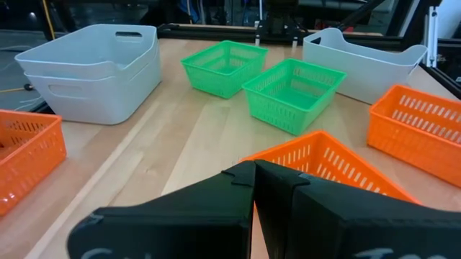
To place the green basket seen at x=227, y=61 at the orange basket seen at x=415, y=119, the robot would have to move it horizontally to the right in the image.
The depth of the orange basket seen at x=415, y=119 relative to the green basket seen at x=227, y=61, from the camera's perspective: closer.
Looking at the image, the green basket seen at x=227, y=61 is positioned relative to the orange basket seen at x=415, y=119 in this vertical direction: up.
